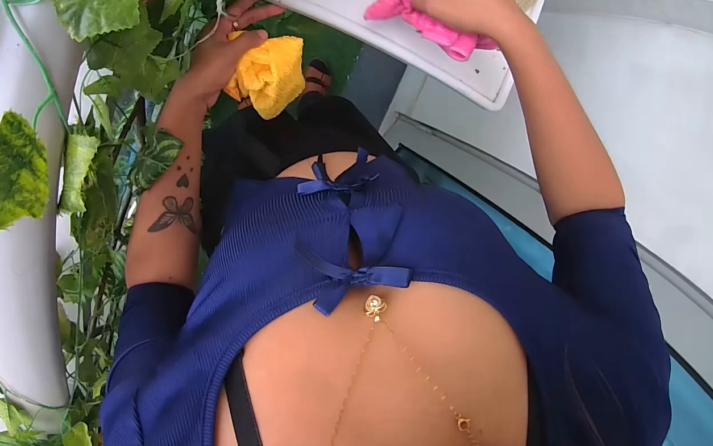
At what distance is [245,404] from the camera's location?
0.16m

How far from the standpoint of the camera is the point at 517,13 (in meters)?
0.23

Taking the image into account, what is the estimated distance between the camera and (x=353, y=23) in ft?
1.13

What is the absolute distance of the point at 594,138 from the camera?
262 mm

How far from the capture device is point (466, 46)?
0.928 feet

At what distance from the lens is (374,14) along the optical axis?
0.30 metres

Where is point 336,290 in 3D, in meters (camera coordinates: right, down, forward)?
(-0.011, 0.038, 0.194)

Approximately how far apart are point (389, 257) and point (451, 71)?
311 mm

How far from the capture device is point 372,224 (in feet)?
0.71

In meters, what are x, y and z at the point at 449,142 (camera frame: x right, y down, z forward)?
(0.293, -0.247, 1.045)

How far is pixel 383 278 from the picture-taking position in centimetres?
19.5

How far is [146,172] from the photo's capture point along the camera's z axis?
0.936ft

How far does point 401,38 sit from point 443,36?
0.11 m

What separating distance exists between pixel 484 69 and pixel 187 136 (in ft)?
1.24

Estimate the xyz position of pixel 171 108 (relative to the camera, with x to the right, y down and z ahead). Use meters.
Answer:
(-0.176, -0.109, 0.288)

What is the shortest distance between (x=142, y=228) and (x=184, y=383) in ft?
0.66
